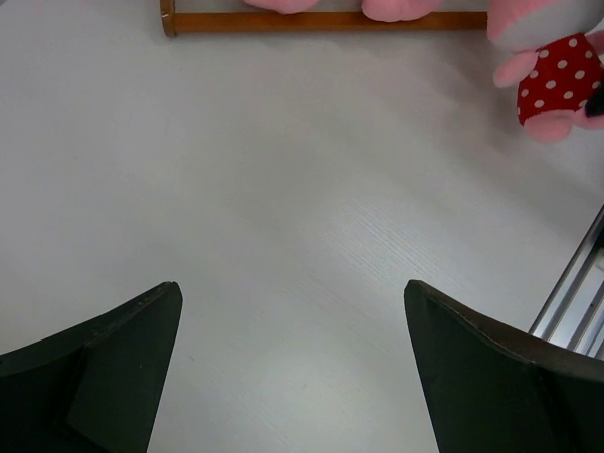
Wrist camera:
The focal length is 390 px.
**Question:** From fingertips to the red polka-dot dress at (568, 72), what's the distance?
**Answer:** The separation between the fingertips and the red polka-dot dress at (568, 72) measures 40.8 cm.

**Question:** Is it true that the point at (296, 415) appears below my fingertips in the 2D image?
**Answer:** Yes.

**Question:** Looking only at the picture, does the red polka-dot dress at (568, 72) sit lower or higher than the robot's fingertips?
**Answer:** The red polka-dot dress at (568, 72) is higher in the picture.

